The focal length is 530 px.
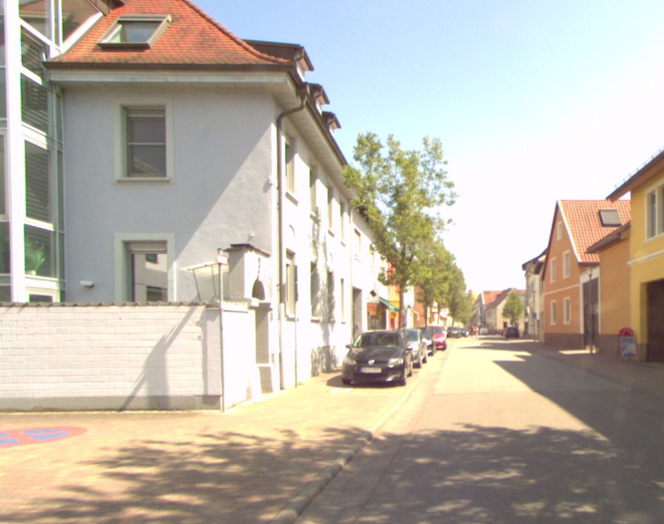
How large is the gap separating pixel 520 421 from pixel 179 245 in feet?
28.9

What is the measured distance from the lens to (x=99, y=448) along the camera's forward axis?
7899mm

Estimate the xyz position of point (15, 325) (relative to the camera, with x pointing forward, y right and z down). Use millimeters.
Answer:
(10843, -5312, 1220)

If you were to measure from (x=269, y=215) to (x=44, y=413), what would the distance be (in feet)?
19.1

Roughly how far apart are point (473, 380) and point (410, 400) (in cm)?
389

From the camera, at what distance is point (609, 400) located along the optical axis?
980 cm

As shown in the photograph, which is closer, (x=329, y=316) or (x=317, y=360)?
(x=317, y=360)

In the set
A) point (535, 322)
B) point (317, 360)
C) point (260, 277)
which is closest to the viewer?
point (260, 277)

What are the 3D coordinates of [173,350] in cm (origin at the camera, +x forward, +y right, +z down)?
(1032, -268, 164)

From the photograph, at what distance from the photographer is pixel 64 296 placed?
13926 mm

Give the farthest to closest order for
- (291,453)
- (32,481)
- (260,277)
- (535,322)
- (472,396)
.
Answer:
(535,322)
(260,277)
(472,396)
(291,453)
(32,481)

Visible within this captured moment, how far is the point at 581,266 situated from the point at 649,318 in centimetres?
1101

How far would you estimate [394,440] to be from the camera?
26.8ft

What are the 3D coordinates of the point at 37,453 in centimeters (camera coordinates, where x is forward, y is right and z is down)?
(781, -373, 256)

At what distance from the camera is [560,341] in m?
33.8

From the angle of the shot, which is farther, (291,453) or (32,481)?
(291,453)

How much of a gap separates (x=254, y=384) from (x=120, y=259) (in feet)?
15.0

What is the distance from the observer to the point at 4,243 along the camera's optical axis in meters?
12.9

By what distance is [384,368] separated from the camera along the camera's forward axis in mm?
13261

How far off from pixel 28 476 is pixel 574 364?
17.9 metres

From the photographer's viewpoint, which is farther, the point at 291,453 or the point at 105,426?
the point at 105,426

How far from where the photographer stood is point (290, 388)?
45.1ft

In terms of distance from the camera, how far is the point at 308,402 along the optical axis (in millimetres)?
11834
